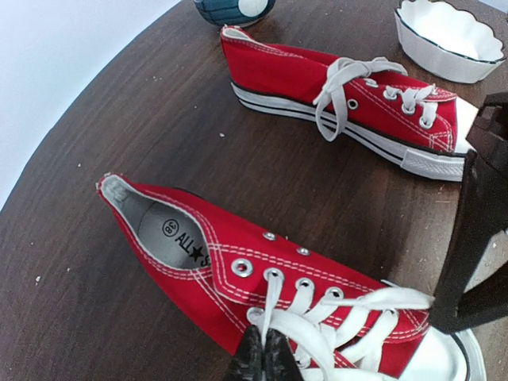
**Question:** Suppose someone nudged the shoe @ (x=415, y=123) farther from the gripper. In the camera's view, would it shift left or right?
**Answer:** right

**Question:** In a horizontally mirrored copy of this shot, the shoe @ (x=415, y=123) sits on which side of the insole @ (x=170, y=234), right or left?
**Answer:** left

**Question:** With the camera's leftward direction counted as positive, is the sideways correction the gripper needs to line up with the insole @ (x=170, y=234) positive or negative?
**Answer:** positive

